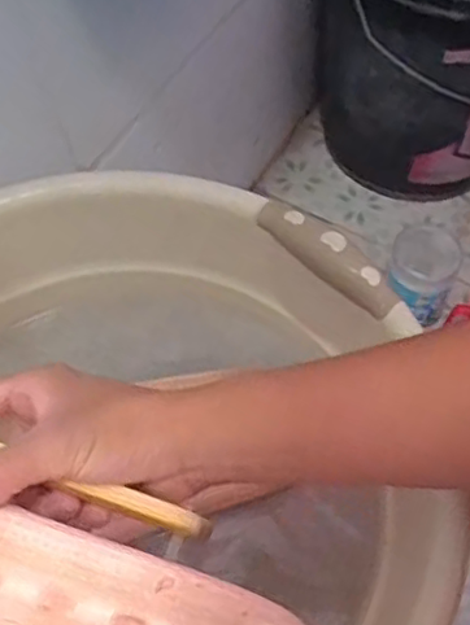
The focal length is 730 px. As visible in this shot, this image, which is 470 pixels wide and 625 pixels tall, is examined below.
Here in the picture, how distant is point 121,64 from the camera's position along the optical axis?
0.88m

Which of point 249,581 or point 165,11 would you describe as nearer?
point 249,581

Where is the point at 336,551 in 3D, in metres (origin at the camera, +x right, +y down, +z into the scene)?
(0.069, 0.163, 0.479)

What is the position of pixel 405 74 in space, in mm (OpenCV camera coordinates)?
(210, -290, 906)

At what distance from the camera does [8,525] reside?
0.968 feet

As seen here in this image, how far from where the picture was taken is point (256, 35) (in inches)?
35.95

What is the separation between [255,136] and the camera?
3.269ft

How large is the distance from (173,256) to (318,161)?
639 mm

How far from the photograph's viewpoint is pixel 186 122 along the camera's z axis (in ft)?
3.11

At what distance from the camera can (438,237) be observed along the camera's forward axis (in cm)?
90.0

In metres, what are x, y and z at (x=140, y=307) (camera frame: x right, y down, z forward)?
(-0.074, -0.003, 0.586)

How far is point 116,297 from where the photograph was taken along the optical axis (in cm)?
58.8

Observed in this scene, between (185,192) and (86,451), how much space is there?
258 mm

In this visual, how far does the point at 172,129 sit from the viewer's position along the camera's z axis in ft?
3.11

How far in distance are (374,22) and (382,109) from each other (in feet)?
0.43

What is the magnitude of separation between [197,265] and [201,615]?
32.0 cm

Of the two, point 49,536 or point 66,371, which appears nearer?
point 49,536

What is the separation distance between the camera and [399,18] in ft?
2.77

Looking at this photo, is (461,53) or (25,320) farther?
(461,53)

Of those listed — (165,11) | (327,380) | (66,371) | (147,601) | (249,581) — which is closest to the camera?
(147,601)

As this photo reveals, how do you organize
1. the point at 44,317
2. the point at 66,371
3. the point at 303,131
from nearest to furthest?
1. the point at 66,371
2. the point at 44,317
3. the point at 303,131

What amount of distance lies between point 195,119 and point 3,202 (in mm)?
475
